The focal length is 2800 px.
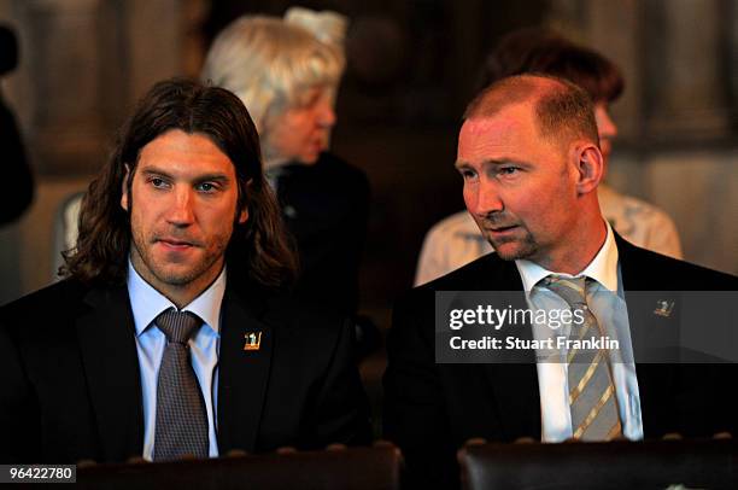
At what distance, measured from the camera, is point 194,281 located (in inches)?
251

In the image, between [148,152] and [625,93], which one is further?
[625,93]

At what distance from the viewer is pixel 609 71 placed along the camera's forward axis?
345 inches

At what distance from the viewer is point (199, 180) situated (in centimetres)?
623

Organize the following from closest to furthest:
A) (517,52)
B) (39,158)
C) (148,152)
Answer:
1. (148,152)
2. (517,52)
3. (39,158)

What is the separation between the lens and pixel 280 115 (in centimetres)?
927

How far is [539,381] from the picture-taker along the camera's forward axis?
6281mm

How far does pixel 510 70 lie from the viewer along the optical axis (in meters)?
8.91

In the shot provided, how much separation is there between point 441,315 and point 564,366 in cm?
42

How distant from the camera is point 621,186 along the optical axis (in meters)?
14.8

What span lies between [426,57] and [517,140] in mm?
9449

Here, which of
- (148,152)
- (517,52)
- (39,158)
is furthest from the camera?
(39,158)

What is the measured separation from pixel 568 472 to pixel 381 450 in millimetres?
311

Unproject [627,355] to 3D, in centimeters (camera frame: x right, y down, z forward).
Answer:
(59, 25, 641)

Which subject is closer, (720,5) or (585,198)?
(585,198)

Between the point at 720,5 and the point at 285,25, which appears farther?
the point at 720,5

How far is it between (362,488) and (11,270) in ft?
31.2

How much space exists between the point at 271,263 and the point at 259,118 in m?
2.40

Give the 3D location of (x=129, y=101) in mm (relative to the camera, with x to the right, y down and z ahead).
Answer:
(-1211, -723, 14156)

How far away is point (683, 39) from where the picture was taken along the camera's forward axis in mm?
14602

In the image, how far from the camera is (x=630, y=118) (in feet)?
48.2

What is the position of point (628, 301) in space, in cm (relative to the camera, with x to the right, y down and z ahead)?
(60, 13, 650)

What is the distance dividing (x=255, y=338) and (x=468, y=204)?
1.87 feet
